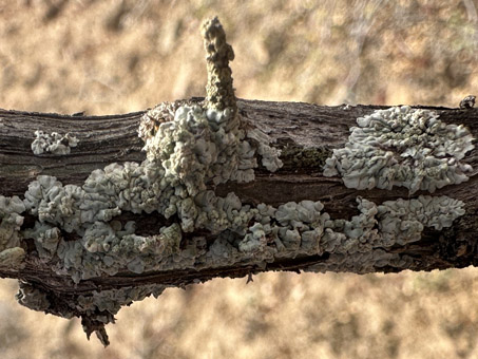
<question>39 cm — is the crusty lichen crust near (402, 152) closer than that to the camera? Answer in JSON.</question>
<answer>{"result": true}</answer>
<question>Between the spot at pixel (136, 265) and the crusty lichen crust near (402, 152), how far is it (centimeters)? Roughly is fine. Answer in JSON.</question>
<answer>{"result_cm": 5}</answer>
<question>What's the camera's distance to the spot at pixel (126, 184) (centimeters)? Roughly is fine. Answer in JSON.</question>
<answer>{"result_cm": 14}</answer>
